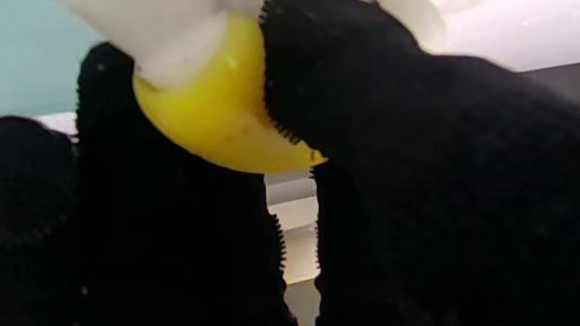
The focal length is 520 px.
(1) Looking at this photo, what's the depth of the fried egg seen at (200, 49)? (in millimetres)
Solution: 82 mm
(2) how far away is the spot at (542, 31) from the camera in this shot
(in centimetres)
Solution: 35.9 cm
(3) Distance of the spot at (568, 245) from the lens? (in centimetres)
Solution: 5.2 cm
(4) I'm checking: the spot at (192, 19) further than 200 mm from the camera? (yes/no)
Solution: no
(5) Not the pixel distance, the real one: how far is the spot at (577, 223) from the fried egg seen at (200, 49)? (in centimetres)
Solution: 5.6 cm
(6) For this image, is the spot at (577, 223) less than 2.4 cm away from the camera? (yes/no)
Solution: no
